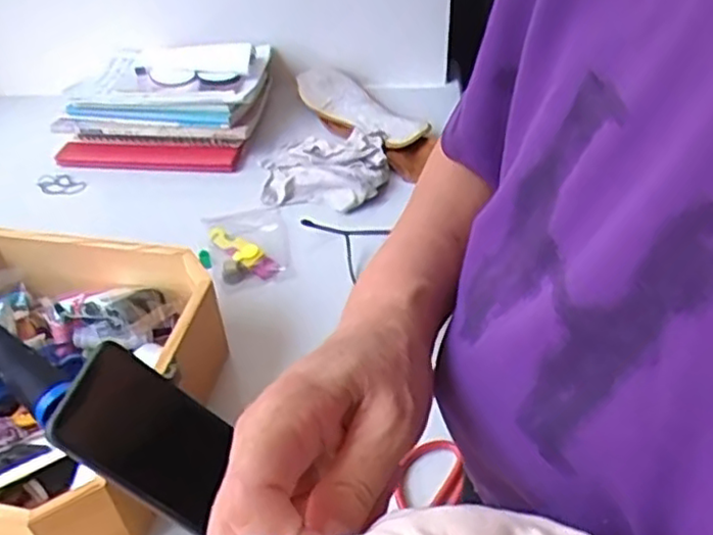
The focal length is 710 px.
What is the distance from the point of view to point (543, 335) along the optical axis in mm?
243

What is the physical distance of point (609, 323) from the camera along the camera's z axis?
219 mm

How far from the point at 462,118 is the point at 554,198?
0.438 ft

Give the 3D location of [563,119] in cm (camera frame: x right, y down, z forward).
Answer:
(7.5, -5.3, 25.5)

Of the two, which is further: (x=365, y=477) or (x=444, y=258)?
(x=444, y=258)

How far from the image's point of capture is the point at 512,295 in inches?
10.85

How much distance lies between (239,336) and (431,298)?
0.325 meters

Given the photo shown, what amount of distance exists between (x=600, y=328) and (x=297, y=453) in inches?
4.21

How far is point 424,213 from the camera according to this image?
37.7cm

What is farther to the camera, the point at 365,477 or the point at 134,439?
the point at 134,439

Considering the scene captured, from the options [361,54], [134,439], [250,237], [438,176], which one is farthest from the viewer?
[361,54]

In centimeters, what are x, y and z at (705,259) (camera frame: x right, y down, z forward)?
(9.5, -0.2, 19.2)

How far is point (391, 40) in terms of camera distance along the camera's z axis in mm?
1101

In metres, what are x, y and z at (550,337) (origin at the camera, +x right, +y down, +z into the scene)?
(0.066, 0.024, 0.240)

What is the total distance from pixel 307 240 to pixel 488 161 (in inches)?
14.77

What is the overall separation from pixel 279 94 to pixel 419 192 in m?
0.583

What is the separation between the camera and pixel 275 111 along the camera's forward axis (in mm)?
919

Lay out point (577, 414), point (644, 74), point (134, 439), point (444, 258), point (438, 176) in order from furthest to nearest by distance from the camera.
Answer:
point (134, 439)
point (438, 176)
point (444, 258)
point (577, 414)
point (644, 74)

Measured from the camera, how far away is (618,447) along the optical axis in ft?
0.749

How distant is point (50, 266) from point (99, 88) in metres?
0.329

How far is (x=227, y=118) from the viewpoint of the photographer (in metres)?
0.833

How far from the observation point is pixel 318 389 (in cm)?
25.4
